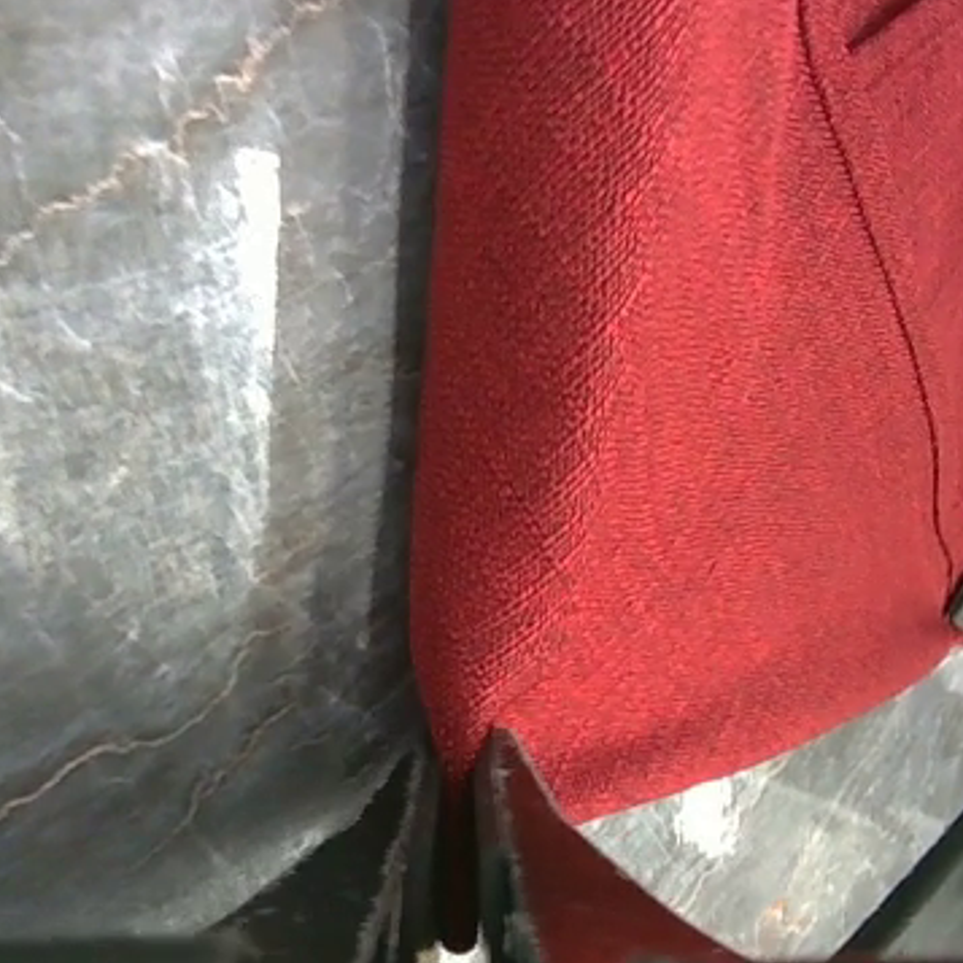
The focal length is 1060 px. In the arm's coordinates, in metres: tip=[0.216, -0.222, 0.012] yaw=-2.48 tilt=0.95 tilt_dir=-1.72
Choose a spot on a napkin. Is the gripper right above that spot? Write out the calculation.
Napkin: pixel (670, 378)
Where the gripper would land: (456, 756)
Error right in the image ≈ 0.050 m
Error up in the image ≈ 0.050 m
Image right, in the arm's axes = (cos(yaw), sin(yaw)) = (cos(-2.48), sin(-2.48)) = (-0.789, -0.614)
Image up, in the arm's axes = (-sin(yaw), cos(yaw)) = (0.614, -0.789)
Move = error right * image right + error up * image up = 0.050 * (-0.789, -0.614) + 0.050 * (0.614, -0.789) = (-0.009, -0.070) m
Goal = tip + move = (0.216, -0.222) + (-0.009, -0.070) = (0.207, -0.292) m
Length of the move = sqrt((-0.009)^2 + (-0.070)^2) = 0.071 m
Lined up (within 0.02 m)? 0.071 >= 0.02, so no
